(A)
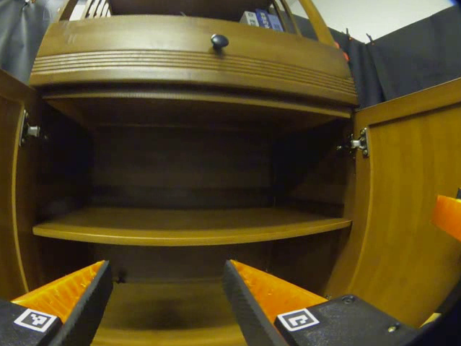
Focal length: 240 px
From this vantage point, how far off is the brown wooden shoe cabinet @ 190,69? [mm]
270 millimeters
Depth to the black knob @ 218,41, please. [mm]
270 millimeters
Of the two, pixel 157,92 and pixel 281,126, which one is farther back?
pixel 281,126
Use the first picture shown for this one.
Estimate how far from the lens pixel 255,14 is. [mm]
536 millimeters
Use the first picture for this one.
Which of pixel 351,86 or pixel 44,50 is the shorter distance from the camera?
pixel 44,50
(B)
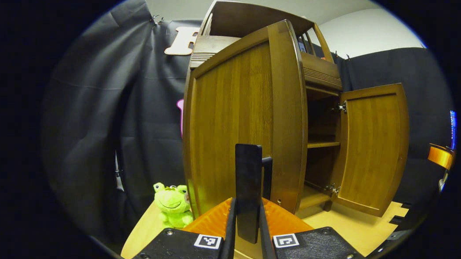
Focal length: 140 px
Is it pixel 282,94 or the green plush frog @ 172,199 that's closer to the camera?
pixel 282,94
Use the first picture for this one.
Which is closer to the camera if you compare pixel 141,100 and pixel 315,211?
pixel 141,100
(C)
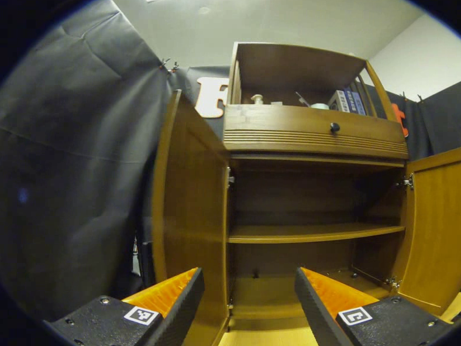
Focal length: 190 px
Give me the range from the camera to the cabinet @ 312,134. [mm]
411 millimeters
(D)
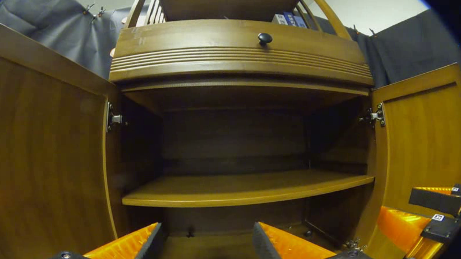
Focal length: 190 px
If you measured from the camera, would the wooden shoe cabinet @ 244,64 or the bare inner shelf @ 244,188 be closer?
the wooden shoe cabinet
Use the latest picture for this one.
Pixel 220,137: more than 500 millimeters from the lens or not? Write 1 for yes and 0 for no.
1
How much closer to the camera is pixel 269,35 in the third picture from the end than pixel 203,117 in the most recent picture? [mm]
491 millimeters
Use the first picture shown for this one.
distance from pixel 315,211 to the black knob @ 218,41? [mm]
424 millimeters
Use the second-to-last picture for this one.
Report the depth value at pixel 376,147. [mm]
383 millimeters
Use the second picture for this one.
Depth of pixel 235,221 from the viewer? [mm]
92 millimeters
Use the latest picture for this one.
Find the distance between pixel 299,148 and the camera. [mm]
633 millimeters
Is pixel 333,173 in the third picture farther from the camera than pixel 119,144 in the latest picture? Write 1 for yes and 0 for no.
1
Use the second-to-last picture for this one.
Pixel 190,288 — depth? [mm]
103 millimeters
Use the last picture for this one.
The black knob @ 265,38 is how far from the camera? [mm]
279 millimeters
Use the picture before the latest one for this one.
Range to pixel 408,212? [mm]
336 millimeters
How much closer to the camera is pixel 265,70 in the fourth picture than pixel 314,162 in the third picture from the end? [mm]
292 millimeters
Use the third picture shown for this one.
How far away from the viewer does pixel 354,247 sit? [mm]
632 millimeters
